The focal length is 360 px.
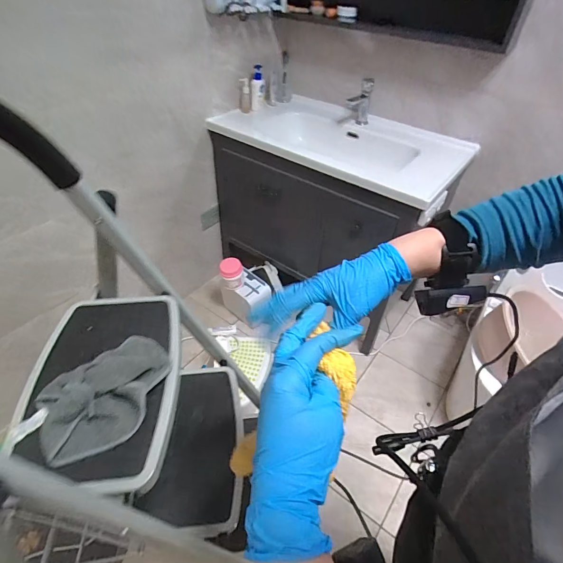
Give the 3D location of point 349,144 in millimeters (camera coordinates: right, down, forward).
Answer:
(246, -494, 1294)

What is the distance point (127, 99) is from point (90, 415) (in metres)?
0.952

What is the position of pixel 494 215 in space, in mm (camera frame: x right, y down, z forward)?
(218, -68, 367)

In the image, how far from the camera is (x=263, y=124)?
1.325 m

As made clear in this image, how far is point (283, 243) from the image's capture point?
150.1 centimetres

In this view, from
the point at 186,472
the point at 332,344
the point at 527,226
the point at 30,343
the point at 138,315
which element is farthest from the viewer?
the point at 30,343

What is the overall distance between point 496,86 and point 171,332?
4.030 ft

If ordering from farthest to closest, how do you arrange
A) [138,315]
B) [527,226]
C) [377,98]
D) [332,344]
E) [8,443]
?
[377,98] > [138,315] > [8,443] > [527,226] > [332,344]

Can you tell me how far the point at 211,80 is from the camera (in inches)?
47.92

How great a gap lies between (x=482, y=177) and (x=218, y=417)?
1187 mm

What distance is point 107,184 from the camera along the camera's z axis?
1.151 m

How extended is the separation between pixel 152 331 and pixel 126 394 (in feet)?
0.377

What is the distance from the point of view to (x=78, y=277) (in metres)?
1.186

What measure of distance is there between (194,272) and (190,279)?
0.118 feet

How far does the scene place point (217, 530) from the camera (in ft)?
1.862

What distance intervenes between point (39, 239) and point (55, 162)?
734 mm

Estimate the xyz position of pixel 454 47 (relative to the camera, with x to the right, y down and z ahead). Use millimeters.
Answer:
(501, -678, 1041)

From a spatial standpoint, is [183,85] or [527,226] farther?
[183,85]

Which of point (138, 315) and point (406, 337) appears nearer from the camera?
point (138, 315)

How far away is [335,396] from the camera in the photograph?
267 mm

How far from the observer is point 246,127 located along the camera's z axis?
1.275m

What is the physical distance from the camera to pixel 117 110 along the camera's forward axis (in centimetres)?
104.5

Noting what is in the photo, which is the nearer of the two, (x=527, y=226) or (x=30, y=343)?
(x=527, y=226)
